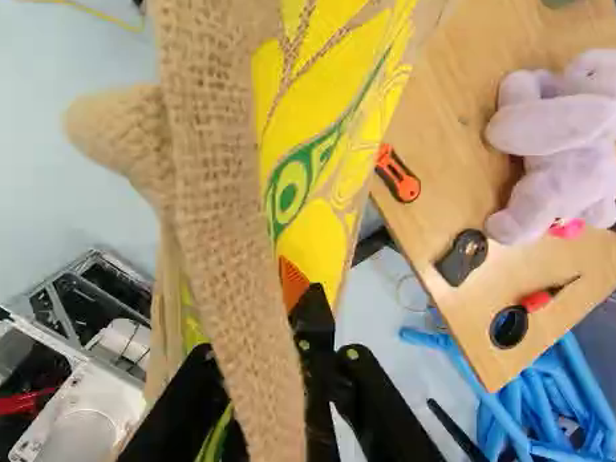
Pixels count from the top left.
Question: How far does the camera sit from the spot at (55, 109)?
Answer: roughly 0.925 m

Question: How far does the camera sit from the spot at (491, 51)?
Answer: roughly 0.550 m

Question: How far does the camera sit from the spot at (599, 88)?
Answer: roughly 0.438 m

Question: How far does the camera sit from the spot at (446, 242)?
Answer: roughly 0.599 m

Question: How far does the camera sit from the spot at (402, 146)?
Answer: roughly 0.538 m

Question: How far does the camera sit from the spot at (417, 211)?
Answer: roughly 0.570 m

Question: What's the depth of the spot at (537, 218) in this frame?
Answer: roughly 0.546 m

